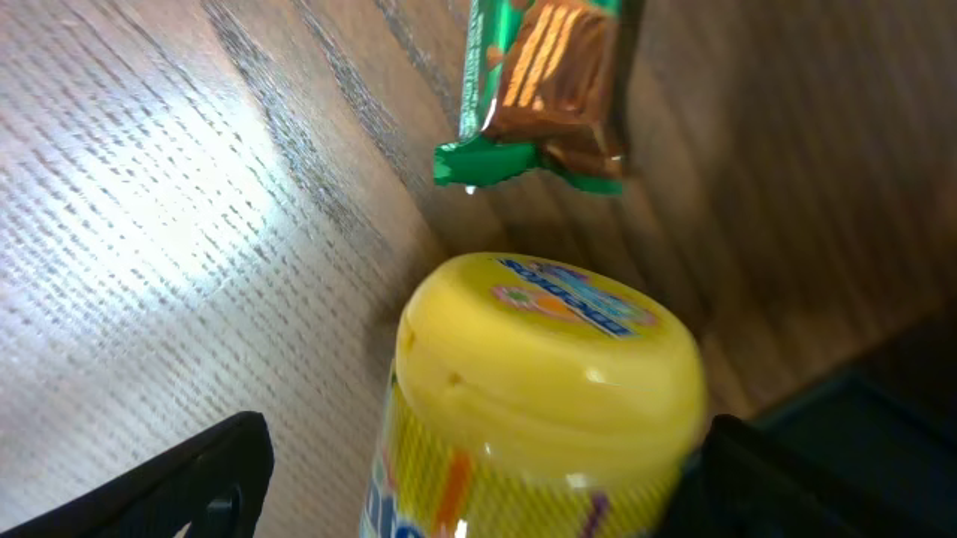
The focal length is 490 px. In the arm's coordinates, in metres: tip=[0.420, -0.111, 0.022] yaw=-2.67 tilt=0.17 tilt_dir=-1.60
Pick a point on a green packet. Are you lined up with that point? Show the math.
Green packet: at (540, 45)
Spot straight below the gripper: (478, 441)
Error right in the picture ≈ 0.011 m
Error up in the picture ≈ 0.073 m
Picture right, in the arm's axes = (cos(yaw), sin(yaw)) = (cos(-2.67), sin(-2.67)) = (-0.891, -0.454)
Picture up, in the arm's axes = (-sin(yaw), cos(yaw)) = (0.454, -0.891)
Move = error right × picture right + error up × picture up = 0.011 × (-0.891, -0.454) + 0.073 × (0.454, -0.891) = (0.023, -0.070) m
Goal = tip + move = (0.420, -0.111) + (0.023, -0.070) = (0.443, -0.181) m
Length of the move = √(0.023² + (-0.070)²) = 0.074 m
Lined up (within 0.02 m)? 0.074 ≥ 0.02, so no
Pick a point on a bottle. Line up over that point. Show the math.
Bottle: at (543, 420)
Spot straight below the gripper: (478, 441)
Error right in the picture ≈ 0.008 m
Error up in the picture ≈ 0.020 m
Picture right, in the arm's axes = (cos(yaw), sin(yaw)) = (cos(-2.67), sin(-2.67)) = (-0.891, -0.454)
Picture up, in the arm's axes = (-sin(yaw), cos(yaw)) = (0.454, -0.891)
Move = error right × picture right + error up × picture up = 0.008 × (-0.891, -0.454) + 0.020 × (0.454, -0.891) = (0.002, -0.021) m
Goal = tip + move = (0.420, -0.111) + (0.002, -0.021) = (0.422, -0.132) m
Length of the move = √(0.002² + (-0.021)²) = 0.021 m
Lined up to begin with (within 0.02 m)? 0.021 ≥ 0.02, so no
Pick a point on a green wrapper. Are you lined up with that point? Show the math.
Green wrapper: at (476, 162)
Spot straight below the gripper: (478, 441)
Error right in the picture ≈ 0.000 m
Error up in the picture ≈ 0.053 m
Picture right, in the arm's axes = (cos(yaw), sin(yaw)) = (cos(-2.67), sin(-2.67)) = (-0.891, -0.454)
Picture up, in the arm's axes = (-sin(yaw), cos(yaw)) = (0.454, -0.891)
Move = error right × picture right + error up × picture up = 0.000 × (-0.891, -0.454) + 0.053 × (0.454, -0.891) = (0.024, -0.047) m
Goal = tip + move = (0.420, -0.111) + (0.024, -0.047) = (0.444, -0.158) m
Length of the move = √(0.024² + (-0.047)²) = 0.053 m
Lined up (within 0.02 m)? 0.053 ≥ 0.02, so no
